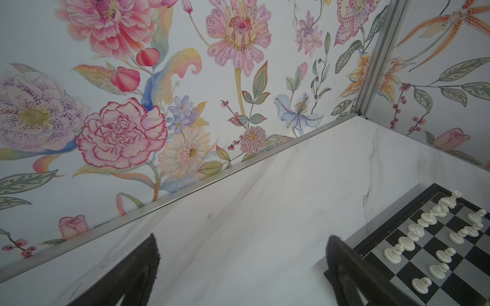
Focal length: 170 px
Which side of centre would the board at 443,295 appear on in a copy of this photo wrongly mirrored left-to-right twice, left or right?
right
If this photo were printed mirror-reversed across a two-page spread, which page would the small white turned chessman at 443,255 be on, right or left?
left
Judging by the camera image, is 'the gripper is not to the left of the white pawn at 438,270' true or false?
false
